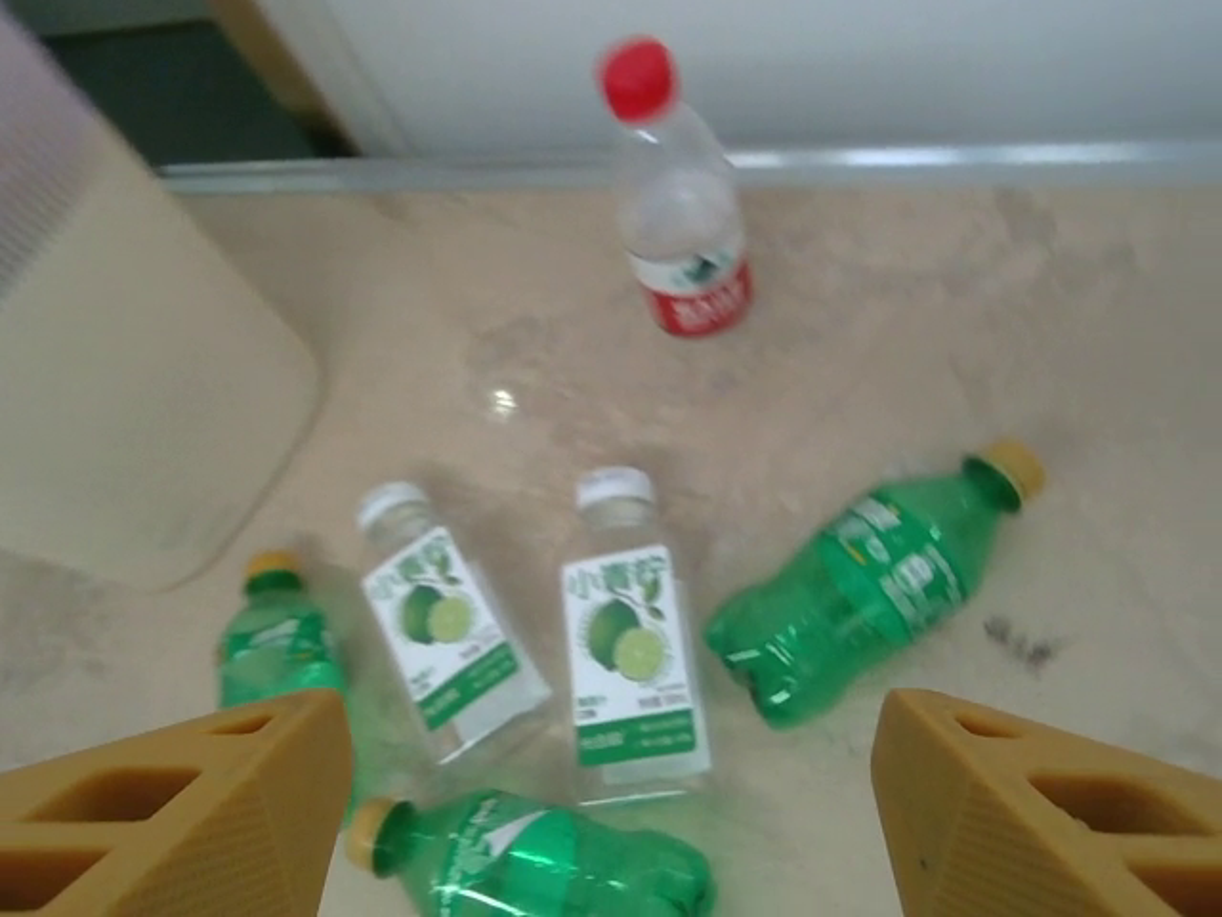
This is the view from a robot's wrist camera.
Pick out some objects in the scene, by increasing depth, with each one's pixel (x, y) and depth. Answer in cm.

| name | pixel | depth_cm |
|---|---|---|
| green plastic bottle | [480, 853] | 29.6 |
| green plastic bottle | [904, 556] | 29.9 |
| clear bottle red cap | [638, 77] | 30.7 |
| clear bottle white cap | [596, 486] | 37.9 |
| green plastic bottle | [281, 642] | 38.0 |
| clear bottle white cap | [384, 497] | 41.5 |

